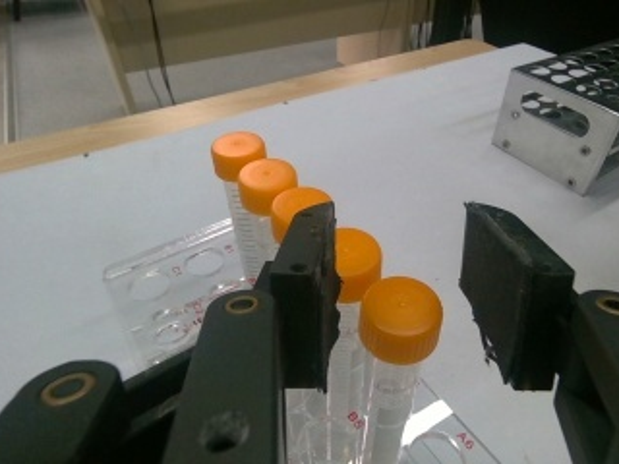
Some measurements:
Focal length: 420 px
Q1. If the screen darkens row by row starting at the top, which of the orange cap seen at 401,312 or the orange-capped tube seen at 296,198 goes dark first?
A1. the orange-capped tube

Q2. Suppose the image is mirrored top-to-bottom; is the orange-capped tube then positioned lower in it than the orange cap seen at 401,312?
A2. yes

Q3. Suppose the camera were aimed squarely at the orange-capped tube. Which way, left or right, should it pan to center the orange cap seen at 401,312?
A3. right

Q4. If x runs from the photo's left edge rightward, is the orange cap seen at 401,312's x minus the orange-capped tube's x positive?
A4. yes

